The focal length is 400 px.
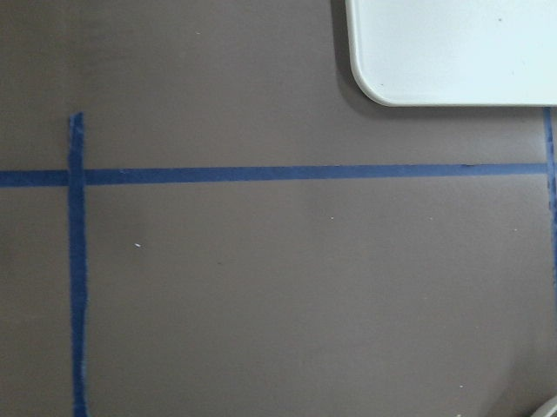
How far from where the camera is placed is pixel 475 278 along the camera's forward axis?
343mm

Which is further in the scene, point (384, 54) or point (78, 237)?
point (384, 54)

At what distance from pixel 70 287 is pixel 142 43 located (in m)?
0.16

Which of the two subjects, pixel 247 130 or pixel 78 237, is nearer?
pixel 78 237

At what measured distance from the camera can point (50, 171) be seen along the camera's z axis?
24.0 cm

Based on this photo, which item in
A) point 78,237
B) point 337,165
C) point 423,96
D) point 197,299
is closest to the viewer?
point 78,237

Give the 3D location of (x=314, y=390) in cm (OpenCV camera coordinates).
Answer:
(2.6, 12.9, 29.0)

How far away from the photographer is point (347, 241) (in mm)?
303

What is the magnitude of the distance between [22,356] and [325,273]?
196 millimetres

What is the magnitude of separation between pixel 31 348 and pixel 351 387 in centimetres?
21.3

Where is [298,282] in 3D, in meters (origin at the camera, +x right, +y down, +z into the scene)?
(0.014, 0.051, 0.289)

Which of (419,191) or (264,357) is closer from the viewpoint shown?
(264,357)

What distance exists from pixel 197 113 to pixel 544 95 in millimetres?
320

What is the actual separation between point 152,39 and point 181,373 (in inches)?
8.54

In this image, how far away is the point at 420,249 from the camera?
0.33 m

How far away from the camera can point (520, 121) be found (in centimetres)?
36.6

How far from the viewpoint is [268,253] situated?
0.926 ft

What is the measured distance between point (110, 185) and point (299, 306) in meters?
0.15

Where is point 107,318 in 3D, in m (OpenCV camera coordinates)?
(-0.105, 0.066, 0.247)

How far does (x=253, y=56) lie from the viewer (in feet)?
0.93

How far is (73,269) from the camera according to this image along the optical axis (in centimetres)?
24.2

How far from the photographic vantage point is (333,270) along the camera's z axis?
0.30 meters

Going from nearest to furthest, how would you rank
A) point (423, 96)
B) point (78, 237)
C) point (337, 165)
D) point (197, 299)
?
point (78, 237), point (197, 299), point (337, 165), point (423, 96)
